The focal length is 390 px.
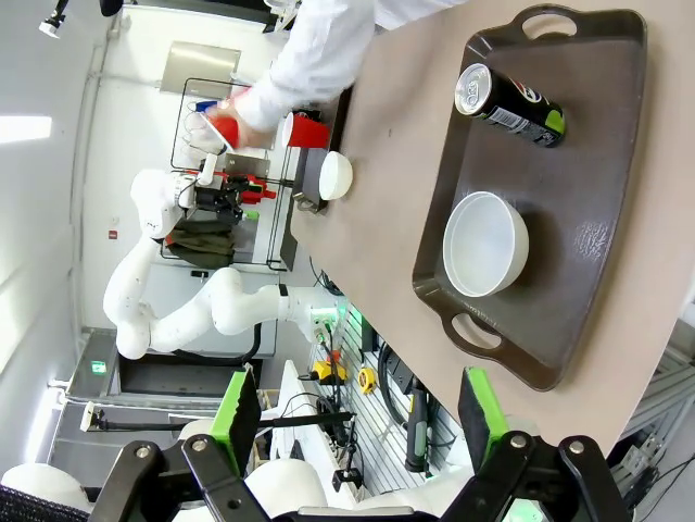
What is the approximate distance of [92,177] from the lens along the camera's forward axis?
12.398 ft

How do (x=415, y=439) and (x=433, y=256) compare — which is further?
(x=415, y=439)

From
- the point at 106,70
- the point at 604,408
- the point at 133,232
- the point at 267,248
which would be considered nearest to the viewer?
the point at 604,408

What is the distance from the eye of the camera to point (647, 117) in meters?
0.263

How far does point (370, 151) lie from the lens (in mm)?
802

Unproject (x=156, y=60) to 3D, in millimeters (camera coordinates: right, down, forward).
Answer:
(-2141, -2328, 3602)

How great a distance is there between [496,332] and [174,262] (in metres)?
4.604

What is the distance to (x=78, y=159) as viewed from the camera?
135.04 inches

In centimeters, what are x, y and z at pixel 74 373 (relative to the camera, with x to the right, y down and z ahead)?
(-317.3, 121.1, 366.4)

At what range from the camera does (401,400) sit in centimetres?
86.4

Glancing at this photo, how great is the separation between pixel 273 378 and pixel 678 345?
466.5 centimetres

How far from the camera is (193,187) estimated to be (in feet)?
2.966

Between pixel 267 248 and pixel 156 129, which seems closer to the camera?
pixel 156 129

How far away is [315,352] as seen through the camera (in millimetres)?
1314

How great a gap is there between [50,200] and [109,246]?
127.7 centimetres

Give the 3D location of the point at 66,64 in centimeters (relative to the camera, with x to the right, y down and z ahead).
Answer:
(-252.9, -183.1, 253.1)

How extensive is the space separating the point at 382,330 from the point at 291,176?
4.243 metres

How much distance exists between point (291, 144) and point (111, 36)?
13.200 feet

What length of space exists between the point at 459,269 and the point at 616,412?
0.241 m

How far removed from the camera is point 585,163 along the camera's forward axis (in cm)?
33.2

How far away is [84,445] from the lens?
9.441 feet

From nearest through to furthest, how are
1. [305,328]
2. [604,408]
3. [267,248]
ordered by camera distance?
[604,408]
[305,328]
[267,248]

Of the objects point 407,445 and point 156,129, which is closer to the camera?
point 407,445
